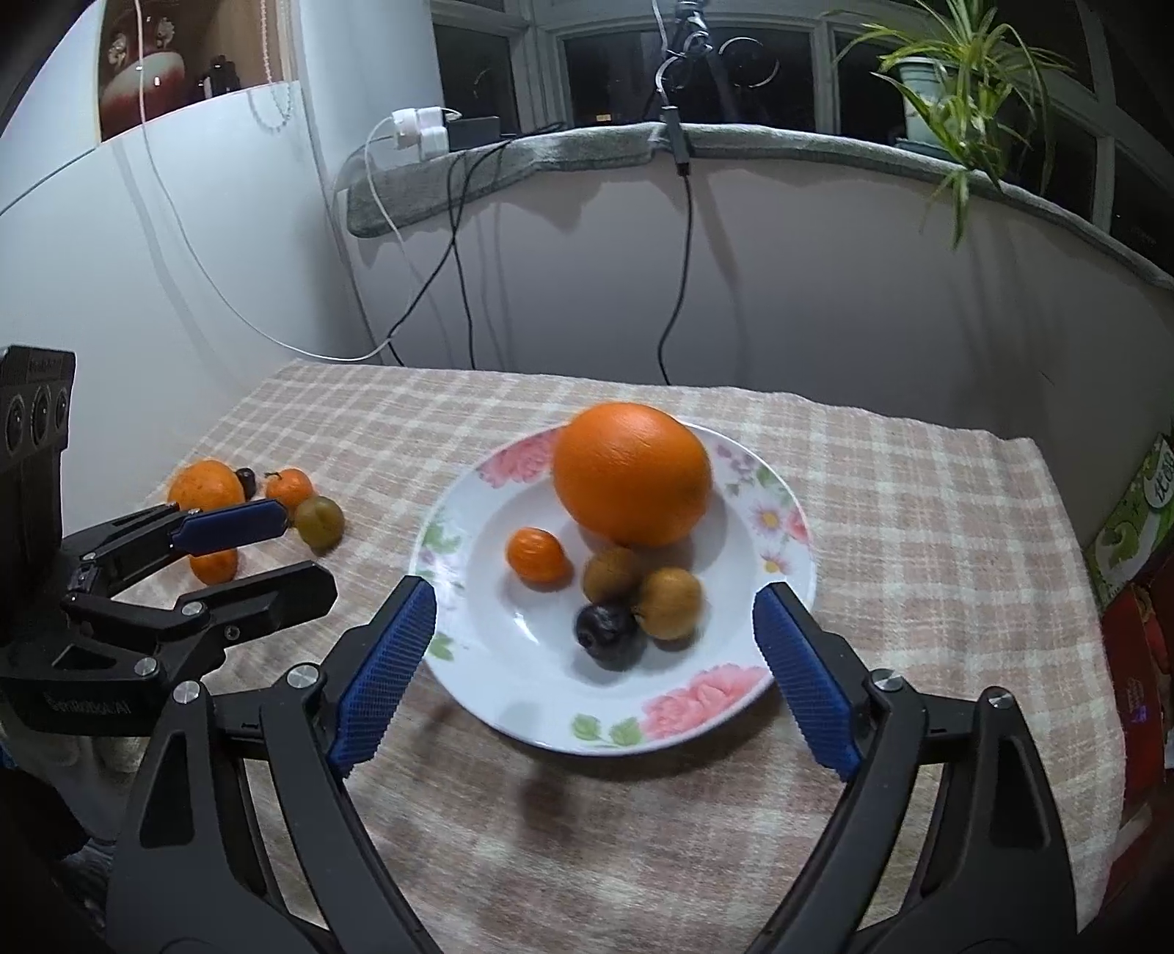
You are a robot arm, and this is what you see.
the flowered plate depth (from camera) - 175 mm
the dark fruit at pixel (605, 627) z-depth - 169 mm
the dark fruit at pixel (605, 627) width, estimated - 25 mm
